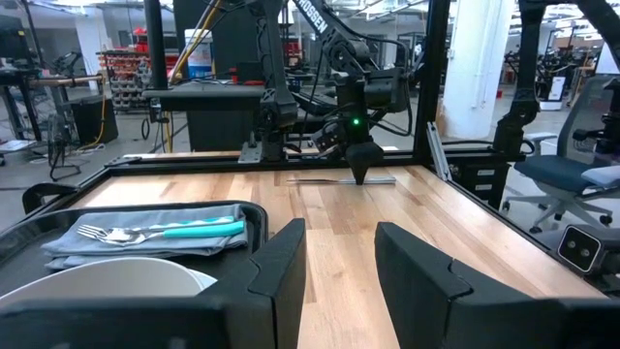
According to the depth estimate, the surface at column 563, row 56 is 4.1m from the camera.
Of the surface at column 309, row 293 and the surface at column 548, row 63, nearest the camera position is the surface at column 309, row 293.
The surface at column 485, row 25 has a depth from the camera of 3.1m.
